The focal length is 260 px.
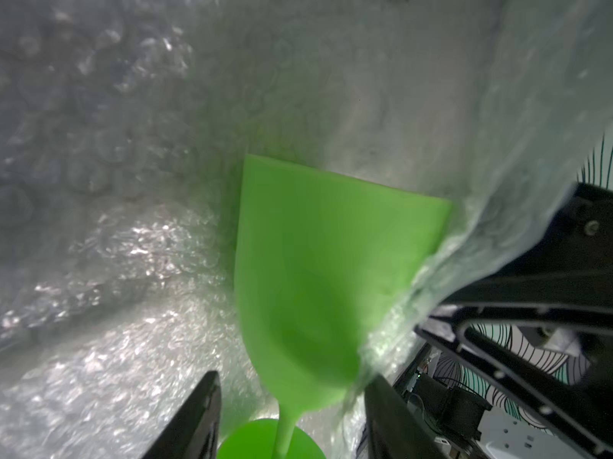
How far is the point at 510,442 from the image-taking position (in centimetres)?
40.8

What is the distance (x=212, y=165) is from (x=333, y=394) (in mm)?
95

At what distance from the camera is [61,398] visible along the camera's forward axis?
8.5 cm

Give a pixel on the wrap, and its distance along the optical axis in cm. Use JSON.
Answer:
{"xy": [86, 278], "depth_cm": 8.0}

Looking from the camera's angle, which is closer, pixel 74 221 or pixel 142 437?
pixel 74 221

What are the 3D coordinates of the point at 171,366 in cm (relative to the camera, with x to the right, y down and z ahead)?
(-6.2, 5.9, 11.3)

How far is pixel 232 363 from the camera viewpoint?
5.59 inches

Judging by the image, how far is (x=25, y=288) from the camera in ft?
0.23

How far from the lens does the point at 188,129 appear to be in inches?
3.52

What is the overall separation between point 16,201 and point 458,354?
0.15 meters

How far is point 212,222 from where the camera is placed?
0.11 meters

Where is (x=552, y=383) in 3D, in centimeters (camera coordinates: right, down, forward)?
(8.9, 5.3, 9.9)

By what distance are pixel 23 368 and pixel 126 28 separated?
0.10 metres

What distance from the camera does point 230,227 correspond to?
0.11 m

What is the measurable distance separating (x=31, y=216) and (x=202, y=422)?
7.3cm

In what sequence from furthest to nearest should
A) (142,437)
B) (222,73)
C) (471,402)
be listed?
(471,402)
(142,437)
(222,73)

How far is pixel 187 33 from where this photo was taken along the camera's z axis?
0.266 ft

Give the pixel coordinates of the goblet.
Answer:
(323, 278)

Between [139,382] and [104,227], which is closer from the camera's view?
[104,227]
